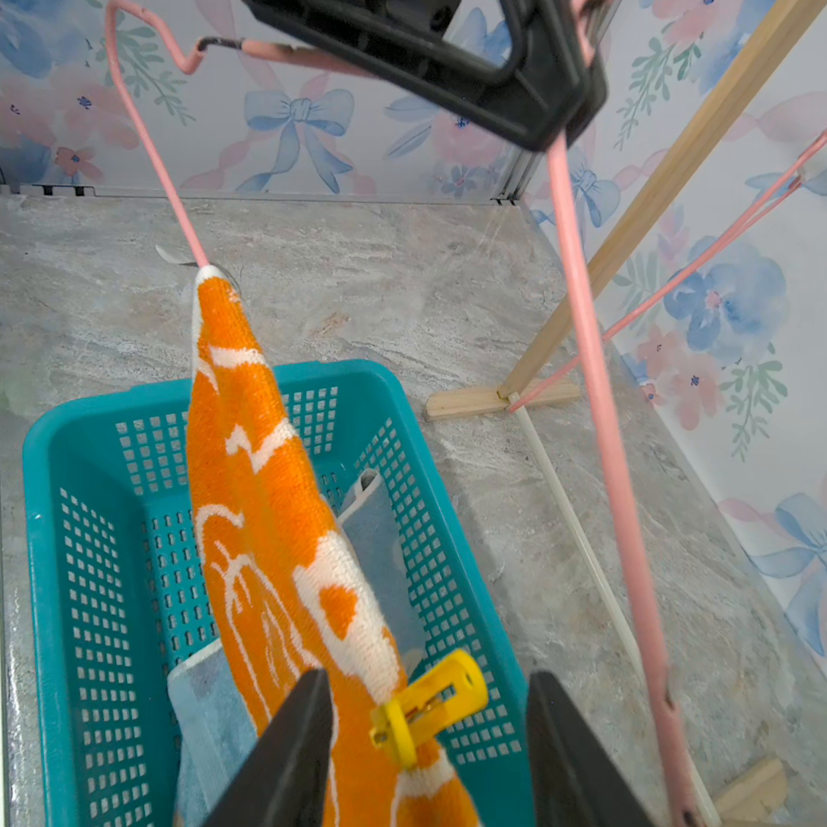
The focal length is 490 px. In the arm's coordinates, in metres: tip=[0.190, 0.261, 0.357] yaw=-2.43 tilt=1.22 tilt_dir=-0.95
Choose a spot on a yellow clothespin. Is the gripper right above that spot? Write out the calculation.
Yellow clothespin: at (460, 675)
Where the gripper would land: (445, 695)
Gap right in the image: about 0.001 m
Gap up in the image: about 0.002 m
Image right, in the arm's axes = (cos(yaw), sin(yaw)) = (cos(-2.43), sin(-2.43)) = (-0.757, -0.653)
Image up, in the arm's axes = (-sin(yaw), cos(yaw)) = (0.653, -0.757)
Move = gap right * image right + gap up * image up = 0.001 * (-0.757, -0.653) + 0.002 * (0.653, -0.757) = (0.001, -0.002) m
Goal = tip + move = (0.190, 0.261) + (0.001, -0.002) = (0.191, 0.259) m
Distance to move = sqrt(0.001^2 + (-0.002)^2) = 0.002 m
Lined up (within 0.02 m)? 0.002 < 0.02, so yes
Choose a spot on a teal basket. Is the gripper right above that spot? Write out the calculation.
Teal basket: at (122, 617)
Where the gripper would land: (445, 695)
Gap right in the image: about -0.158 m
Gap up in the image: about 0.110 m
Image right, in the arm's axes = (cos(yaw), sin(yaw)) = (cos(-2.43), sin(-2.43)) = (-0.757, -0.653)
Image up, in the arm's axes = (-sin(yaw), cos(yaw)) = (0.653, -0.757)
Move = gap right * image right + gap up * image up = -0.158 * (-0.757, -0.653) + 0.110 * (0.653, -0.757) = (0.191, 0.020) m
Goal = tip + move = (0.190, 0.261) + (0.191, 0.020) = (0.381, 0.281) m
Distance to move = sqrt(0.191^2 + 0.020^2) = 0.192 m
Lined up (within 0.02 m)? 0.192 >= 0.02, so no
